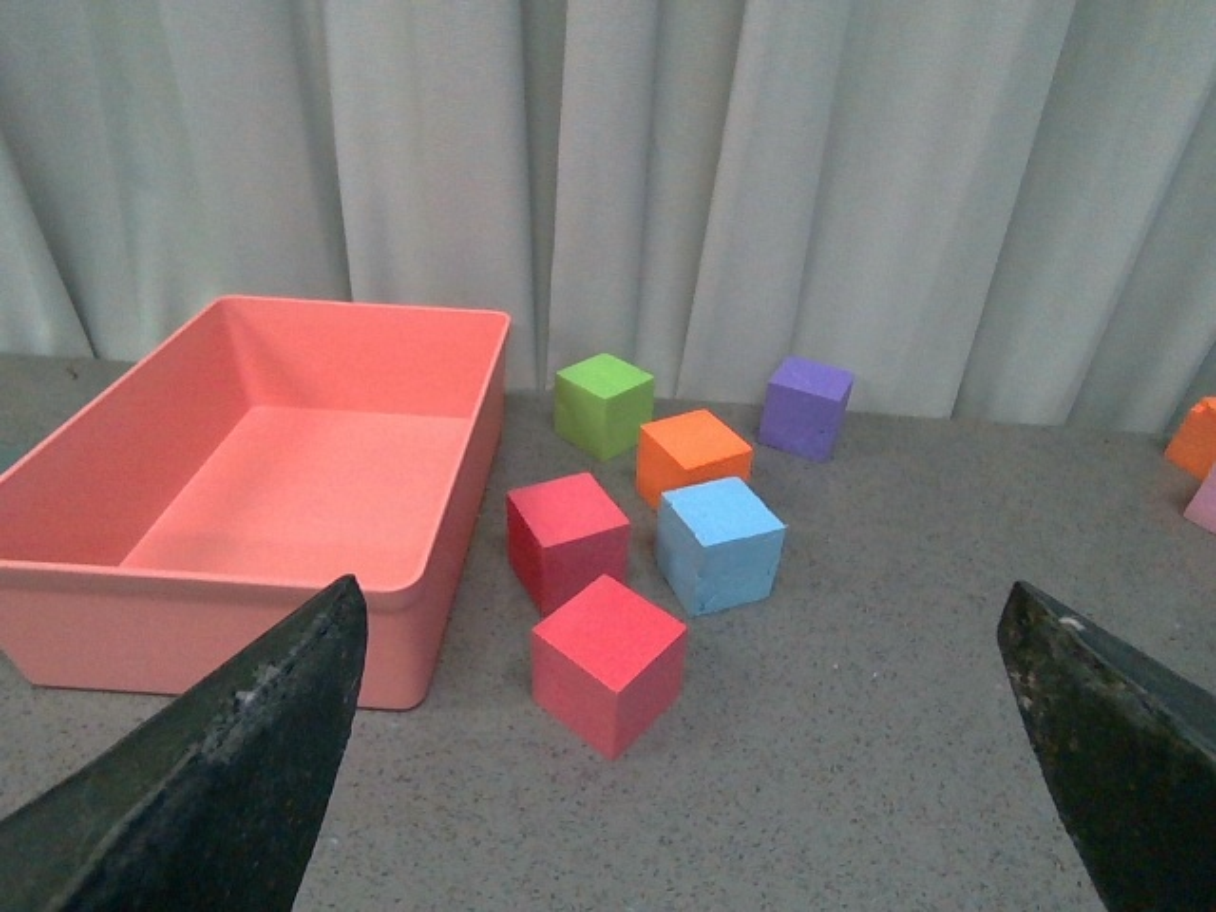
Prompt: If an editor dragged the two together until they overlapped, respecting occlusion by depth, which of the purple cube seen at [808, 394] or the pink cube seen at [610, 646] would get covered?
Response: The purple cube.

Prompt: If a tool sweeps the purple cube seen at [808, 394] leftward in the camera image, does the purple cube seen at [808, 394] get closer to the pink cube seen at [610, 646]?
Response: Yes.

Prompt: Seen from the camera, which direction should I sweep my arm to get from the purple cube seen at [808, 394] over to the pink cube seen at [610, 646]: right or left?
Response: Left.

